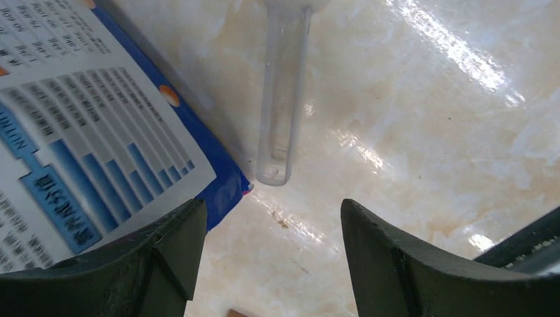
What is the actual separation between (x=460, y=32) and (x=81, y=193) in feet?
0.72

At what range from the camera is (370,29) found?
0.626 ft

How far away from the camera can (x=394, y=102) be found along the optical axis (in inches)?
8.07

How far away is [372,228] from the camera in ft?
0.34

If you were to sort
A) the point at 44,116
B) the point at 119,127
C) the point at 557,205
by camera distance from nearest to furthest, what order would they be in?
the point at 44,116, the point at 119,127, the point at 557,205

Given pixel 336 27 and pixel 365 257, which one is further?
pixel 336 27

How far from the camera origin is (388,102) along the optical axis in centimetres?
20.6

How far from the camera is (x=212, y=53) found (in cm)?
21.9

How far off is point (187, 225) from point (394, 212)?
0.17 meters

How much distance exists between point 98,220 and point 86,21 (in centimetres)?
11.7

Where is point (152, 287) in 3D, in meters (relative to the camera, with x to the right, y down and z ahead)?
(-0.037, 0.037, 0.085)

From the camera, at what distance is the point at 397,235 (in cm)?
9.7

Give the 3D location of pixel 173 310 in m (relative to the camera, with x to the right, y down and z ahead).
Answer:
(-0.037, 0.053, 0.103)

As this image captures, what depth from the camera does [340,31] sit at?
0.20m

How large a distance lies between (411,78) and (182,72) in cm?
16.4

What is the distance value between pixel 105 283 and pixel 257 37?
0.18 metres

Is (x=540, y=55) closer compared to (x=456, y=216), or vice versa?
(x=540, y=55)

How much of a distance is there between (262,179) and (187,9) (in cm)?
13.8

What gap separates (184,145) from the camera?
0.19m

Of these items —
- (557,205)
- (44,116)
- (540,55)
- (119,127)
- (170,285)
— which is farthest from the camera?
(557,205)

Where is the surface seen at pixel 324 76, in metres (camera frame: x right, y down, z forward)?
(0.031, -0.057, 0.208)

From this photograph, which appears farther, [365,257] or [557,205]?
[557,205]

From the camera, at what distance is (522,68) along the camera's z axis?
18.1 cm
